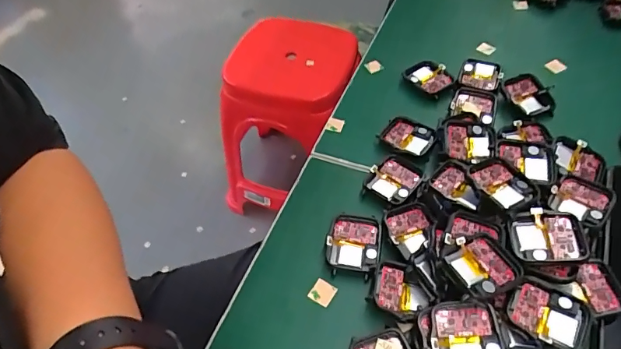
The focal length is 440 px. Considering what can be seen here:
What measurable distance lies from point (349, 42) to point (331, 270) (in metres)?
0.78

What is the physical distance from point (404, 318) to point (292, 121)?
0.65m

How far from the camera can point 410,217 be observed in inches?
12.62

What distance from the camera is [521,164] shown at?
32.6cm

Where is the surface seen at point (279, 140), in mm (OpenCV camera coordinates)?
(-93, -102, 1330)

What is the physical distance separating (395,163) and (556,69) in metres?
0.21

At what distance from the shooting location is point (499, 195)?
0.30 metres

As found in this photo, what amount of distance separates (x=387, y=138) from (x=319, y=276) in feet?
0.45

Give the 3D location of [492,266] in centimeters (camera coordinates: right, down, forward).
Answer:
(11.0, 5.6, 26.5)

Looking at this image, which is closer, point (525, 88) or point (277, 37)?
point (525, 88)

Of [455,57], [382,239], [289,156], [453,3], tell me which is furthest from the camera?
[289,156]

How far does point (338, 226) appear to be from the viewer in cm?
31.9

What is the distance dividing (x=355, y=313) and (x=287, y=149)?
3.488 ft

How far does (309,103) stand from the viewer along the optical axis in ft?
2.86

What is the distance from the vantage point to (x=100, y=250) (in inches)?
11.73

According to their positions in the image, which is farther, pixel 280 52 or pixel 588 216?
pixel 280 52

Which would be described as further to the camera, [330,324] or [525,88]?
[525,88]

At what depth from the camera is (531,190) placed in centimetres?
29.9

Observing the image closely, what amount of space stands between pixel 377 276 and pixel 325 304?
0.04 meters

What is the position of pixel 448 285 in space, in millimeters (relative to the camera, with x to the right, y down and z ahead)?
(85, 68, 270)

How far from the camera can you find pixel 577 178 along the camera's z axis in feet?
1.05

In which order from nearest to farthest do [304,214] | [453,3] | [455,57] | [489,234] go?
[489,234] < [304,214] < [453,3] < [455,57]

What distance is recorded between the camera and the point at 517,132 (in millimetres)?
370
